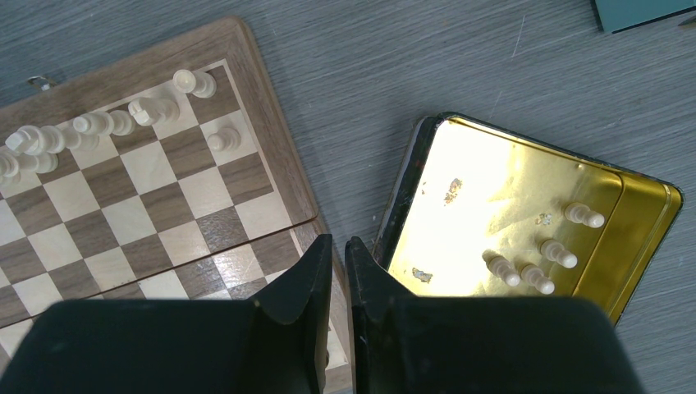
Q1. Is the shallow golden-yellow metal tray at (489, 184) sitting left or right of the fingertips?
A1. right

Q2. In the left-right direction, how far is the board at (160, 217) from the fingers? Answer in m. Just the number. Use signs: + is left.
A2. 0.128

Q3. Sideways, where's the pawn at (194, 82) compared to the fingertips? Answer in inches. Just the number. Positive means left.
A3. 3.3

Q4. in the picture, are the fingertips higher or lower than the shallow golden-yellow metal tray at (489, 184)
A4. lower

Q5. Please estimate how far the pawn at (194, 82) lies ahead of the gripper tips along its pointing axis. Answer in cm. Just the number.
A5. 10.3

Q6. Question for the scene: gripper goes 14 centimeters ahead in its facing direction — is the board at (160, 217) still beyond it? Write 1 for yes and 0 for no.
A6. 0

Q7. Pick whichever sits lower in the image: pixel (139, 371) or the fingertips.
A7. pixel (139, 371)

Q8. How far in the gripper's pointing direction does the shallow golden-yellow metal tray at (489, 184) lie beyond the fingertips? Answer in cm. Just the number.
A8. 10.2

